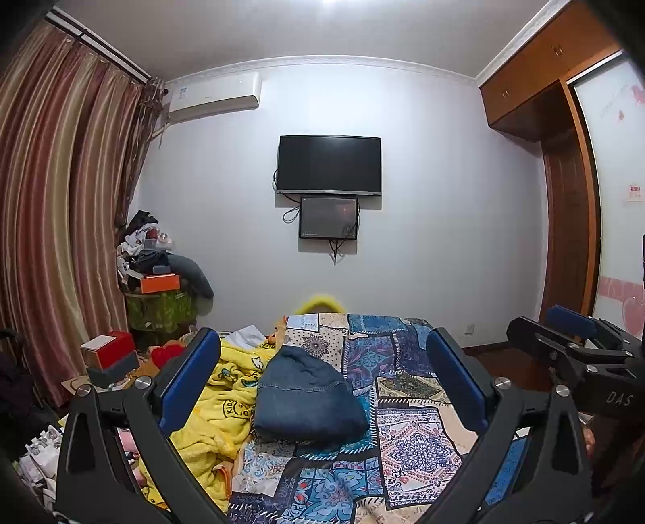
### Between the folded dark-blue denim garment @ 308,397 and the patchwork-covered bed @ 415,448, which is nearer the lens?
the patchwork-covered bed

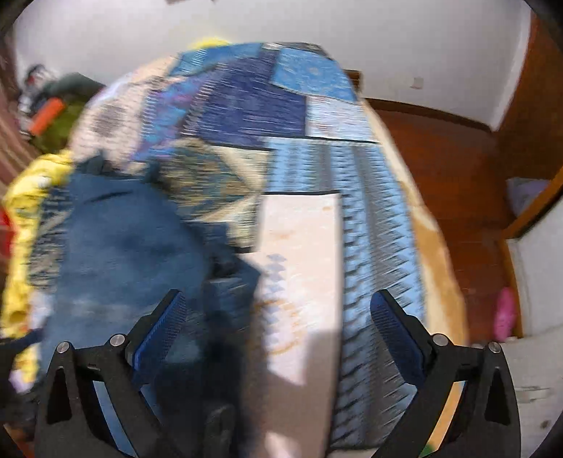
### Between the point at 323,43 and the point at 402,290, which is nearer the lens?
the point at 402,290

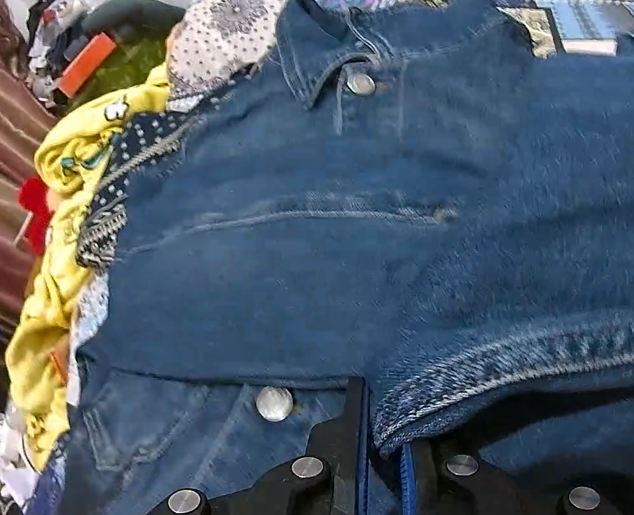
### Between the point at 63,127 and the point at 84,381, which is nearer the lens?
the point at 84,381

